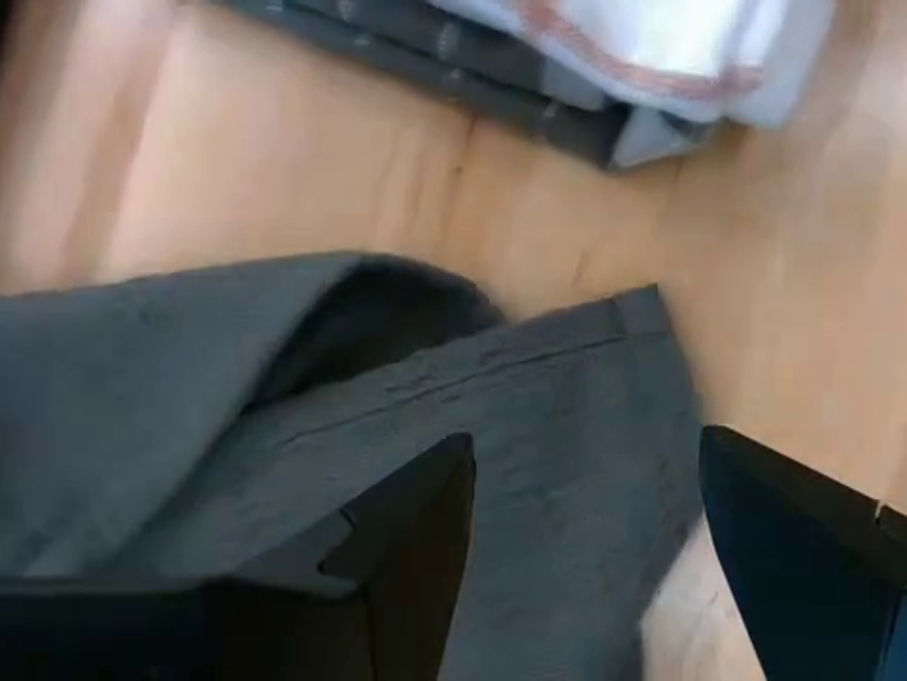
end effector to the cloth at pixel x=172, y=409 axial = 53 mm
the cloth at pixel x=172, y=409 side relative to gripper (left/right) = Left
